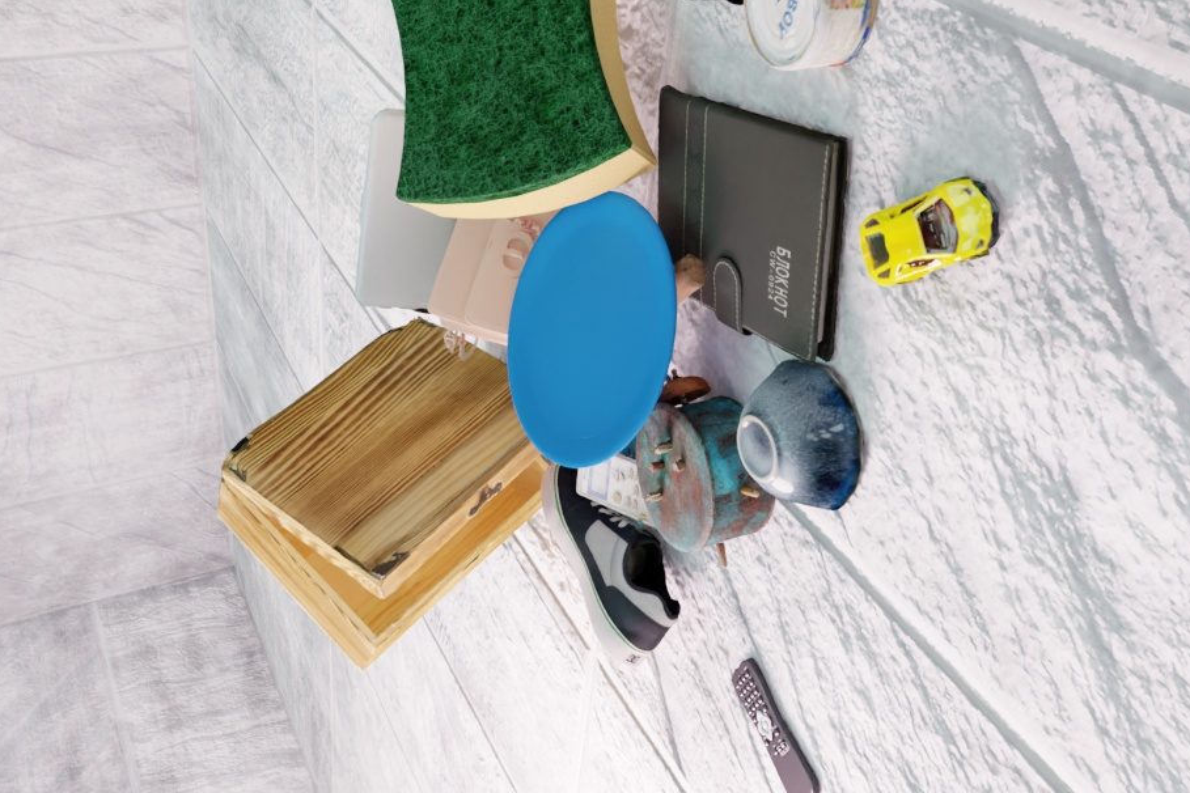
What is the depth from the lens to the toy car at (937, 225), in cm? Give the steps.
Edges: (863, 256), (998, 207)
Actual size across the line of sight ~ 8.5 cm
Size in the image = sqrt((998 - 863)**2 + (256 - 207)**2) = 144 px
Focal length ~ 1200 px
Depth = focal length * actual size / size in the image = 1200 * 8.5 / 144 = 70.8 cm
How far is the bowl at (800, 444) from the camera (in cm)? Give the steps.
Edges: (801, 360), (802, 505)
Actual size across the line of sight ~ 10.3 cm
Size in the image = sqrt((802 - 801)**2 + (505 - 360)**2) = 145 px
Depth = focal length * actual size / size in the image = 1200 * 10.3 / 145 = 85.2 cm
